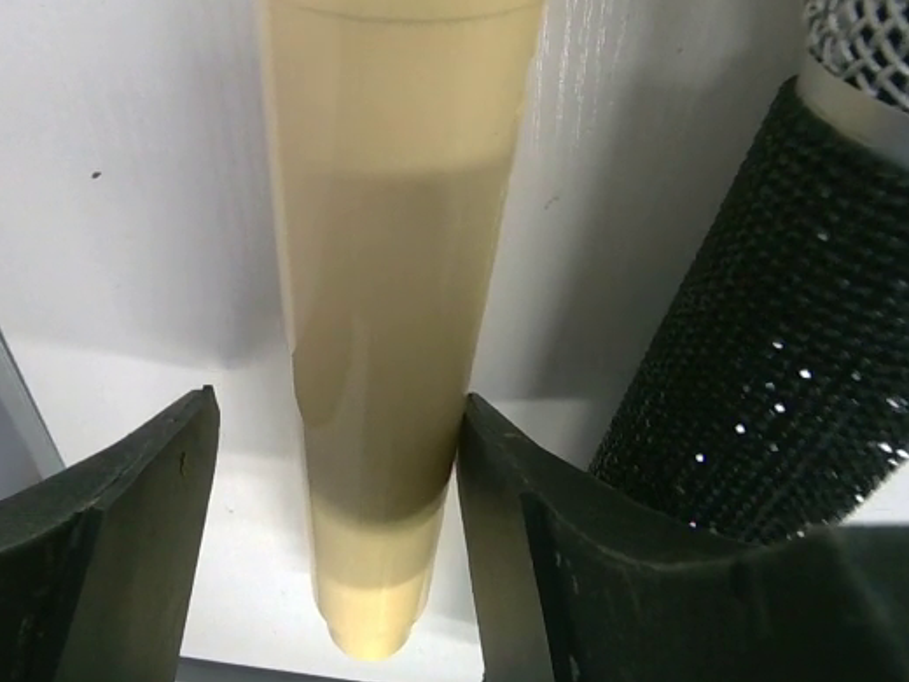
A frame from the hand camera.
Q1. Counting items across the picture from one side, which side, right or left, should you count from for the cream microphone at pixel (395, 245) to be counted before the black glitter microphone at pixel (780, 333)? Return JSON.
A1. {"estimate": "left"}

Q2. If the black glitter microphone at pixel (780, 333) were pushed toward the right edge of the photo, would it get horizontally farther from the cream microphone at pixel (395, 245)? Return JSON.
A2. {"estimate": "yes"}

